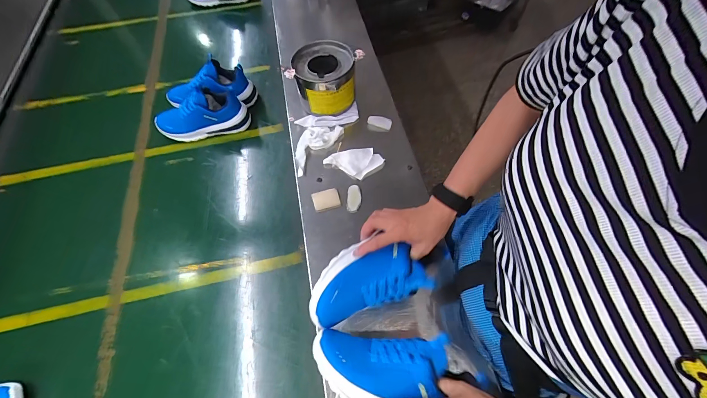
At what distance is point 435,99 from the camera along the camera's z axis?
4.855 ft

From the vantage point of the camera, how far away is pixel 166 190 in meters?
0.682

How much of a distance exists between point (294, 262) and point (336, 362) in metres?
0.236

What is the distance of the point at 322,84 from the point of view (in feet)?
2.073

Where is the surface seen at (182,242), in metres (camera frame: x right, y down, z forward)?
(-0.361, 0.091, 0.628)

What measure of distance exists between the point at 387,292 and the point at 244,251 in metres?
0.324

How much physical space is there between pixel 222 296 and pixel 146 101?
1.982 feet

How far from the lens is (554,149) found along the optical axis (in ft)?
0.820

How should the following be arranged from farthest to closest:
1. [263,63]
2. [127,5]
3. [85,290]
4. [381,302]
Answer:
[127,5] > [263,63] > [85,290] > [381,302]

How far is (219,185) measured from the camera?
68.7 centimetres

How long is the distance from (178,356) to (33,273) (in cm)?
39.9

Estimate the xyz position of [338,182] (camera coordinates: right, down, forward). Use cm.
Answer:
(-3.2, -3.7, 64.2)

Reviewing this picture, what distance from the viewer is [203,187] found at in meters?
0.687

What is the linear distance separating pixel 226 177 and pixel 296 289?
1.054 ft

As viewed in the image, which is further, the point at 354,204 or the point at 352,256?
the point at 354,204

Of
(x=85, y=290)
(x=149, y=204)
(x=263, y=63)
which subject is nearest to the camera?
(x=85, y=290)

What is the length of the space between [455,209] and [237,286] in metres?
0.432

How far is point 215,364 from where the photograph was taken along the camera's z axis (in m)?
0.517

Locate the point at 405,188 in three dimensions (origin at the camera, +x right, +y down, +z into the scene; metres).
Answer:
(0.116, -0.024, 0.665)

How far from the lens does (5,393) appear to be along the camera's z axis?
0.472 meters

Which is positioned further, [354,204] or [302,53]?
[302,53]

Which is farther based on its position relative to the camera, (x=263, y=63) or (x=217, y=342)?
(x=263, y=63)

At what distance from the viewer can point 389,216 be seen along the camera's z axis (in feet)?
1.515
